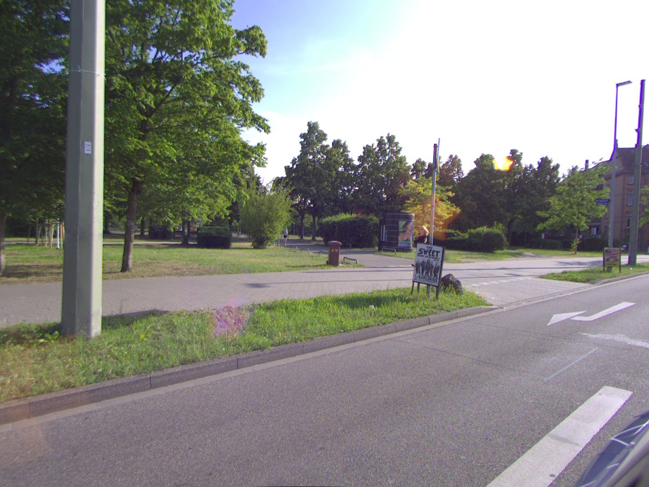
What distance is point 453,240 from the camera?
134 feet

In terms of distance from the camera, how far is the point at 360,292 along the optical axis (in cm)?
887

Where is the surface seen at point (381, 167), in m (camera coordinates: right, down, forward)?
(7.06, -9.01, 50.32)

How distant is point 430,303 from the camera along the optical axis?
27.5ft

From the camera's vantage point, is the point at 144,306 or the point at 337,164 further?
the point at 337,164

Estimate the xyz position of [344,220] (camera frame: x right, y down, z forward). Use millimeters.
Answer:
(1594, -1766, 32390)

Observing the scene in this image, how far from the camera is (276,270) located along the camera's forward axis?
41.5ft

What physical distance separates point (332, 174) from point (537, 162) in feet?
97.3

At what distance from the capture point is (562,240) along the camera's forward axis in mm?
58149

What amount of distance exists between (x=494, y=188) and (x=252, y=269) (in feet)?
181

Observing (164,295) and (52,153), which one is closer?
(164,295)

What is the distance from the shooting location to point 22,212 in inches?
343

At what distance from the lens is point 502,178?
52.9 m

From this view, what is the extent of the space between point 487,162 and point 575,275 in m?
41.8

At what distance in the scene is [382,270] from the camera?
14.2 m

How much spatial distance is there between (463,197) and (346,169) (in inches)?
617

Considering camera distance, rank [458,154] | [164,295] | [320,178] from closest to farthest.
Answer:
1. [164,295]
2. [320,178]
3. [458,154]

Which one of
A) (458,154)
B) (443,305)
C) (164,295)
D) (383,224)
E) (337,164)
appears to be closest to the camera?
(164,295)

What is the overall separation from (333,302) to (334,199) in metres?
42.4

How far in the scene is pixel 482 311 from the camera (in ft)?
28.2

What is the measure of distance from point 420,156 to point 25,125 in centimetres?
4970

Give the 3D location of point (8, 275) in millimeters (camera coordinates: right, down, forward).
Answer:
(-7447, 728, 9077)

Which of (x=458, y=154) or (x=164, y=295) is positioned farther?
(x=458, y=154)
